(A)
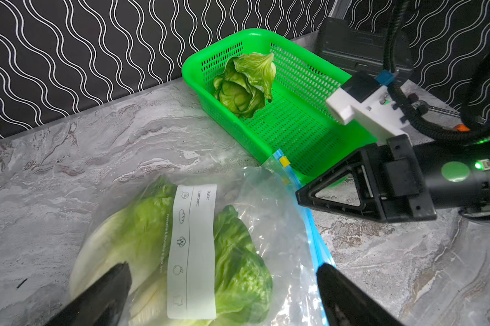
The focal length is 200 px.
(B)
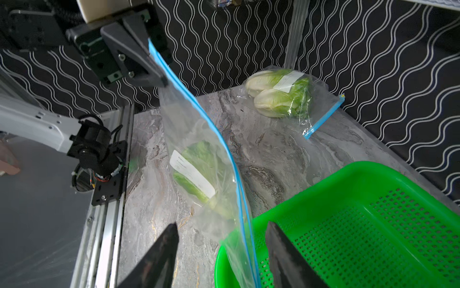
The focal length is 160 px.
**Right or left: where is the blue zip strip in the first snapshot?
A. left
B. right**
B. right

